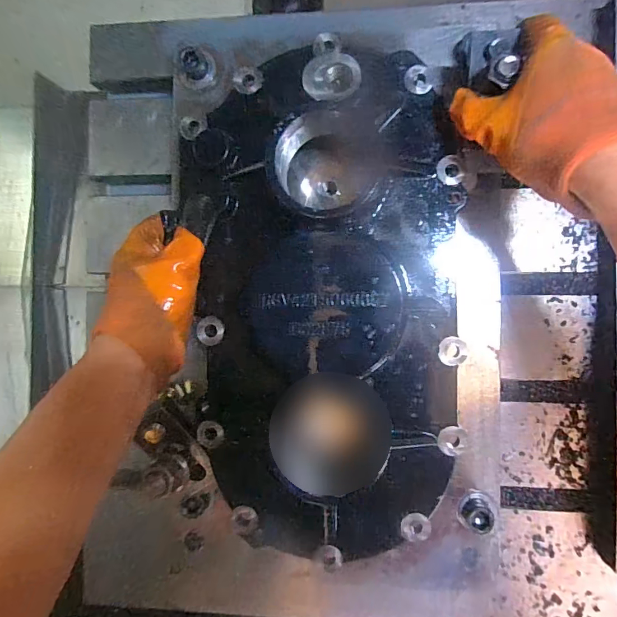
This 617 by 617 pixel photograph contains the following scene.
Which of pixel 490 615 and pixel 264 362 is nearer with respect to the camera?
pixel 264 362

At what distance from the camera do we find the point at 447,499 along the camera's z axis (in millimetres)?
364

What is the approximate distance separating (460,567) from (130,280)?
0.359 metres

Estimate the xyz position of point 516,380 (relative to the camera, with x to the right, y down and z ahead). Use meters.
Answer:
(0.197, 0.068, 0.386)

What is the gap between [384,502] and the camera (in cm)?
33.3

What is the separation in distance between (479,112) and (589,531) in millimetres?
380

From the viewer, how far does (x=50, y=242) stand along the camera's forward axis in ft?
1.781

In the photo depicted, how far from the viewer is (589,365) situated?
37.3 centimetres

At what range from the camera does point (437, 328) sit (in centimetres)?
32.0

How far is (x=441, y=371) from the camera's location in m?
0.321

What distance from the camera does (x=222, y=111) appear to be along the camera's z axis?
34.0 cm

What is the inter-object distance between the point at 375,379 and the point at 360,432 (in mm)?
45

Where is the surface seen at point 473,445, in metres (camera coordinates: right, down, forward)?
(0.144, 0.119, 0.359)

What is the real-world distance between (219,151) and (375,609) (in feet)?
1.464

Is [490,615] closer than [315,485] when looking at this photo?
No

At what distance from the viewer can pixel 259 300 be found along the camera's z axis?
0.343 metres

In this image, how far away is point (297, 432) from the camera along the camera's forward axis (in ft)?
1.135

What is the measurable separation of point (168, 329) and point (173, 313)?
0.013 m

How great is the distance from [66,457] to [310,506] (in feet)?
0.598

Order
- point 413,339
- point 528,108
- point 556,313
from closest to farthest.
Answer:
point 528,108, point 413,339, point 556,313

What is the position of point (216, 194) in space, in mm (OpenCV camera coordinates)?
(-73, -90, 329)

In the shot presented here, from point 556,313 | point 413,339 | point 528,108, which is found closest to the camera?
point 528,108

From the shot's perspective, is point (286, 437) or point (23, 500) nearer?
point (23, 500)
